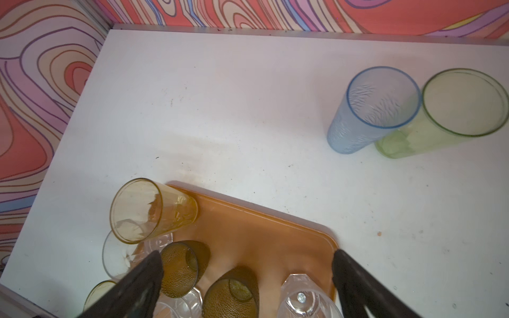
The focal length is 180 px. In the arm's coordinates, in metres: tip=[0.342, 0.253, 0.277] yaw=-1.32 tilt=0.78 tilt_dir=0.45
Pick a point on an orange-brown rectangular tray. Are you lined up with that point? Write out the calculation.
Orange-brown rectangular tray: pixel (248, 237)
Spot straight below the gripper: (269, 227)
Gap right in the image ≈ -0.042 m
Gap up in the image ≈ -0.018 m
Image right, in the arm's axes = (cos(yaw), sin(yaw)) = (cos(-1.32), sin(-1.32)) = (0.248, -0.969)
Image up, in the arm's axes = (-sin(yaw), cos(yaw)) = (0.969, 0.248)
Move = gap right × image right + gap up × image up = -0.042 × (0.248, -0.969) + (-0.018) × (0.969, 0.248) = (-0.028, 0.036) m
Goal = tip + move = (0.342, 0.253) + (-0.028, 0.036) = (0.314, 0.289) m
Length of the move = √((-0.028)² + 0.036²) = 0.046 m
Lined up (within 0.02 m)? 0.046 ≥ 0.02, so no
